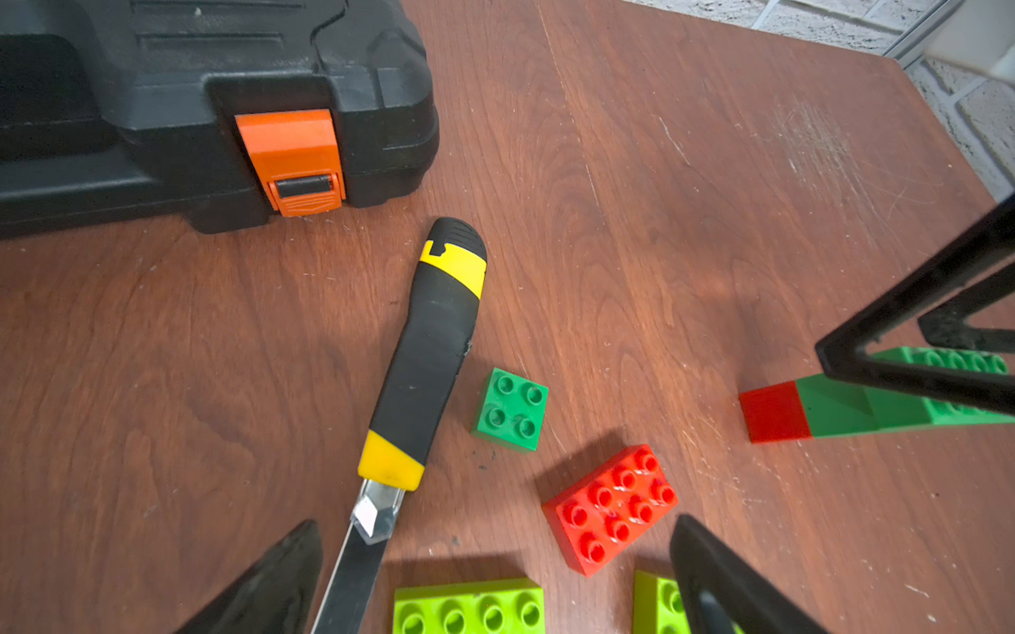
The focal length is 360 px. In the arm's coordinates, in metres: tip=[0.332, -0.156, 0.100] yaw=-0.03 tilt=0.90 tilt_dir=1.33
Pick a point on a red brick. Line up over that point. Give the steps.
Red brick: pixel (609, 507)
Where the gripper would land: (455, 510)
Gap right in the image ≈ 0.072 m
Gap up in the image ≈ 0.001 m
Image right, in the arm's axes = (cos(yaw), sin(yaw)) = (cos(-0.03), sin(-0.03)) = (1.000, -0.030)
Image up, in the arm's axes = (-sin(yaw), cos(yaw)) = (0.030, 1.000)
Move = gap right * image right + gap up * image up = 0.072 * (1.000, -0.030) + 0.001 * (0.030, 1.000) = (0.072, -0.001) m
New position = tip + move = (0.332, -0.156) + (0.072, -0.001) = (0.404, -0.157) m
Length of the move = sqrt(0.072^2 + (-0.001)^2) = 0.072 m
Already lined up (within 0.02 m)? 0.072 >= 0.02, so no
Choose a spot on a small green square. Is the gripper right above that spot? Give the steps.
Small green square: pixel (511, 409)
Where the gripper would land: (455, 510)
Gap right in the image ≈ 0.024 m
Gap up in the image ≈ 0.043 m
Image right, in the arm's axes = (cos(yaw), sin(yaw)) = (cos(-0.03), sin(-0.03)) = (1.000, -0.030)
Image up, in the arm's axes = (-sin(yaw), cos(yaw)) = (0.030, 1.000)
Move = gap right * image right + gap up * image up = 0.024 * (1.000, -0.030) + 0.043 * (0.030, 1.000) = (0.025, 0.042) m
New position = tip + move = (0.332, -0.156) + (0.025, 0.042) = (0.357, -0.114) m
Length of the move = sqrt(0.025^2 + 0.042^2) = 0.049 m
Lined up (within 0.02 m)? 0.049 >= 0.02, so no
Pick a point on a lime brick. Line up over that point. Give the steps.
Lime brick: pixel (470, 607)
Where the gripper would land: (455, 510)
Gap right in the image ≈ 0.005 m
Gap up in the image ≈ -0.034 m
Image right, in the arm's axes = (cos(yaw), sin(yaw)) = (cos(-0.03), sin(-0.03)) = (1.000, -0.030)
Image up, in the arm's axes = (-sin(yaw), cos(yaw)) = (0.030, 1.000)
Move = gap right * image right + gap up * image up = 0.005 * (1.000, -0.030) + (-0.034) * (0.030, 1.000) = (0.004, -0.034) m
New position = tip + move = (0.332, -0.156) + (0.004, -0.034) = (0.336, -0.190) m
Length of the move = sqrt(0.004^2 + (-0.034)^2) = 0.034 m
Already lined up (within 0.02 m)? 0.034 >= 0.02, so no
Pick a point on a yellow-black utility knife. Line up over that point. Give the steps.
Yellow-black utility knife: pixel (434, 351)
Where the gripper would land: (455, 510)
Gap right in the image ≈ -0.017 m
Gap up in the image ≈ 0.070 m
Image right, in the arm's axes = (cos(yaw), sin(yaw)) = (cos(-0.03), sin(-0.03)) = (1.000, -0.030)
Image up, in the arm's axes = (-sin(yaw), cos(yaw)) = (0.030, 1.000)
Move = gap right * image right + gap up * image up = -0.017 * (1.000, -0.030) + 0.070 * (0.030, 1.000) = (-0.015, 0.071) m
New position = tip + move = (0.332, -0.156) + (-0.015, 0.071) = (0.317, -0.085) m
Length of the move = sqrt((-0.015)^2 + 0.071^2) = 0.073 m
Already lined up (within 0.02 m)? 0.073 >= 0.02, so no
